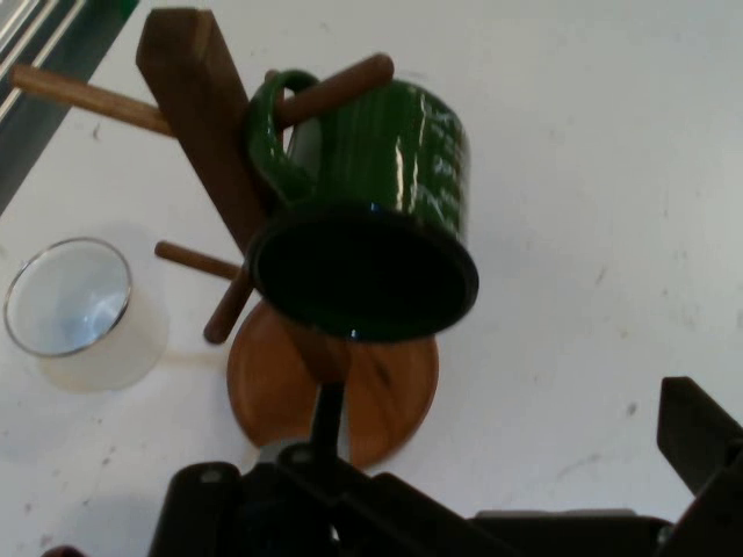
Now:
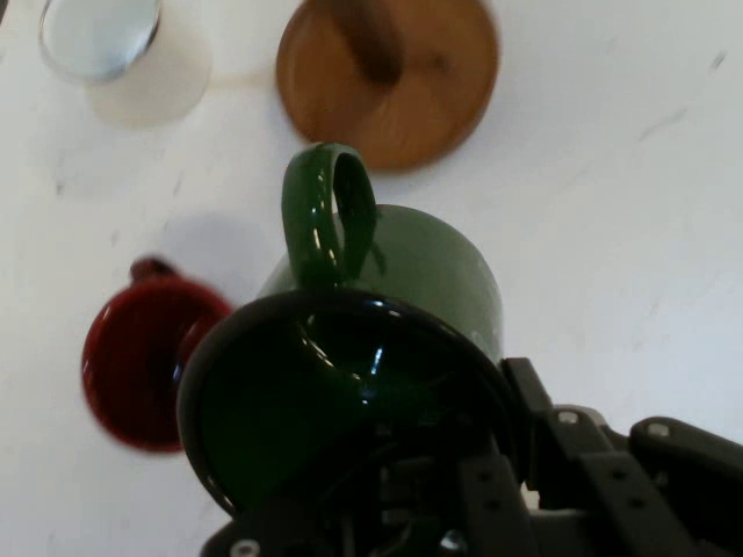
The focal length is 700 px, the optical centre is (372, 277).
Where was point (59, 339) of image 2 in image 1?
out of view
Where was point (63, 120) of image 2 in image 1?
[6, 373]
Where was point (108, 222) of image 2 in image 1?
[28, 487]
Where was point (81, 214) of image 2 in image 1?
[2, 475]
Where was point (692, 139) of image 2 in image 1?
[608, 481]
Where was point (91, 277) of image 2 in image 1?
out of view
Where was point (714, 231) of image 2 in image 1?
out of view
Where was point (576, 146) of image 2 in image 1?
[503, 472]
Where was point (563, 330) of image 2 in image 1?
out of view
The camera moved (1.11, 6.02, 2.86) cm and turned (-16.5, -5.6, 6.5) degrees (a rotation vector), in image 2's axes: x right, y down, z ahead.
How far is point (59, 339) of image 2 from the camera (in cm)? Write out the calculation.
Same point in image 1: out of view, so can't triangulate
Depth by eye ~ 49.7 cm
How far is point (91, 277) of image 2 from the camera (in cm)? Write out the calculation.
Same point in image 1: out of view, so can't triangulate
Depth by eye ~ 50.0 cm
